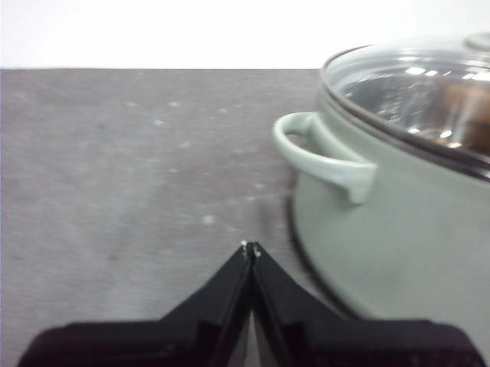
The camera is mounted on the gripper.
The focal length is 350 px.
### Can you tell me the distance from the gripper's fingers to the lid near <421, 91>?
26.5 centimeters.

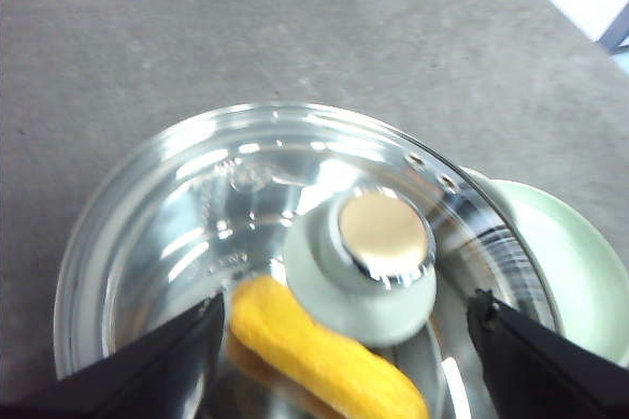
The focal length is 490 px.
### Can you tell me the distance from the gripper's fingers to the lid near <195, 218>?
17.0 centimeters.

